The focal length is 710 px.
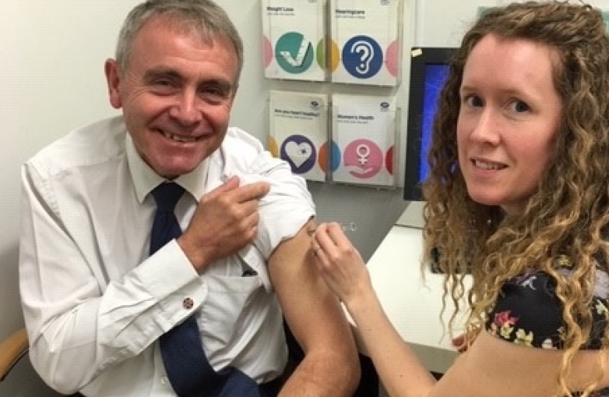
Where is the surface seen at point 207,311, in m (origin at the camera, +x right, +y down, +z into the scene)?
(-0.21, 0.24, 1.51)

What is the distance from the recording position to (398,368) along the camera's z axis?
1253 millimetres

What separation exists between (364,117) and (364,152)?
110 millimetres

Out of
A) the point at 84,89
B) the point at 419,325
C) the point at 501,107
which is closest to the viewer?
the point at 501,107

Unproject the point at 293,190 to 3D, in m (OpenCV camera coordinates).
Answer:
(-0.03, -0.02, 1.60)

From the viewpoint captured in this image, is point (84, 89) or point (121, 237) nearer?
point (121, 237)

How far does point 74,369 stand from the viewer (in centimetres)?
141

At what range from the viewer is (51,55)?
1.78 meters

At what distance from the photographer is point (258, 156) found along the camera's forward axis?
1.66m

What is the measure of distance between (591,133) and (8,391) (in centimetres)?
147

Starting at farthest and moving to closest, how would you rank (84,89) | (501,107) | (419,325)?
1. (84,89)
2. (419,325)
3. (501,107)

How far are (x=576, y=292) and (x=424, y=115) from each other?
932mm

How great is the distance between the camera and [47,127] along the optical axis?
1.79 m

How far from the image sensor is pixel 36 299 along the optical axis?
4.78ft

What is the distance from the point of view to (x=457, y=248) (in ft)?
4.56

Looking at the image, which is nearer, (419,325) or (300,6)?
(419,325)

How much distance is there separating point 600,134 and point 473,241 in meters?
0.38

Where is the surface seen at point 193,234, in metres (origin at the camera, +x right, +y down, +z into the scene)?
(-0.23, 0.07, 1.46)

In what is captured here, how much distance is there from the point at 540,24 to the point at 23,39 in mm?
1199

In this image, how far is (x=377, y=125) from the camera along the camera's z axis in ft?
7.01

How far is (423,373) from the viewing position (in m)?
1.24

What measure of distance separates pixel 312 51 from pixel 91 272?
3.27 feet

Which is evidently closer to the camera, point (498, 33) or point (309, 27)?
point (498, 33)
